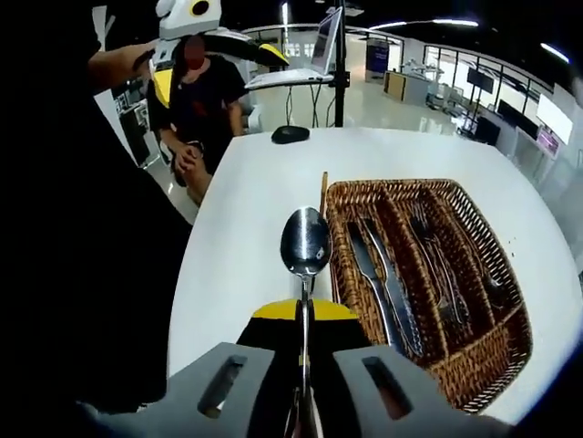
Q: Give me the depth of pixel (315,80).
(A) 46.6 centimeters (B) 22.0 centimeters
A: (A)
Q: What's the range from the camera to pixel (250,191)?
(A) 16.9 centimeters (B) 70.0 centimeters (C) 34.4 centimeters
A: (C)
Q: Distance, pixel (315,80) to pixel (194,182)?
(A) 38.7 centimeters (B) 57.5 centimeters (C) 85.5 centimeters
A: (B)
